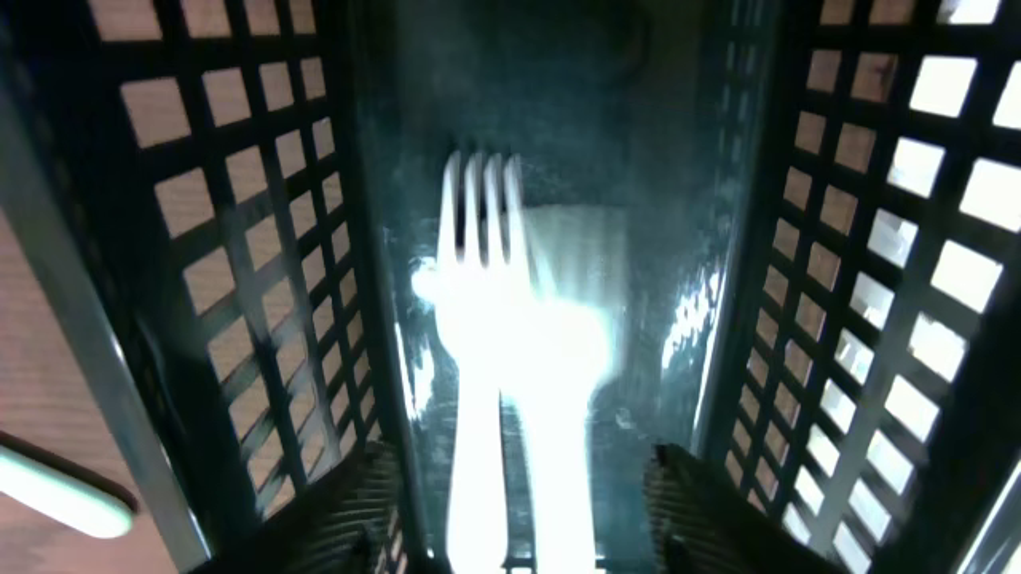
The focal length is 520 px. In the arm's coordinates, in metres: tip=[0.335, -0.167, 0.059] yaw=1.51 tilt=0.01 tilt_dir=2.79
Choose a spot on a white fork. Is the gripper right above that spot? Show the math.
White fork: pixel (484, 302)
Spot straight below the gripper: (511, 317)
Offset right in the image: about -0.008 m
Offset up in the image: about 0.006 m
Image right, in the arm's axes = (cos(yaw), sin(yaw)) = (cos(1.51), sin(1.51)) = (0.061, 0.998)
Image up, in the arm's axes = (-sin(yaw), cos(yaw)) = (-0.998, 0.061)
Move = offset right * image right + offset up * image up = -0.008 * (0.061, 0.998) + 0.006 * (-0.998, 0.061) = (-0.006, -0.008) m
Goal = tip + move = (0.335, -0.167) + (-0.006, -0.008) = (0.329, -0.175) m
Length of the move = sqrt((-0.006)^2 + (-0.008)^2) = 0.010 m
Lined up (within 0.02 m)? 0.010 < 0.02, so yes
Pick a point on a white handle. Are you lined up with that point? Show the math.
White handle: pixel (37, 485)
Spot straight below the gripper: (511, 317)
Offset right in the image: about -0.174 m
Offset up in the image: about -0.078 m
Image right, in the arm's axes = (cos(yaw), sin(yaw)) = (cos(1.51), sin(1.51)) = (0.061, 0.998)
Image up, in the arm's axes = (-sin(yaw), cos(yaw)) = (-0.998, 0.061)
Move = offset right * image right + offset up * image up = -0.174 * (0.061, 0.998) + (-0.078) * (-0.998, 0.061) = (0.067, -0.178) m
Goal = tip + move = (0.335, -0.167) + (0.067, -0.178) = (0.402, -0.345) m
Length of the move = sqrt(0.067^2 + (-0.178)^2) = 0.190 m
Lined up (within 0.02 m)? 0.190 >= 0.02, so no
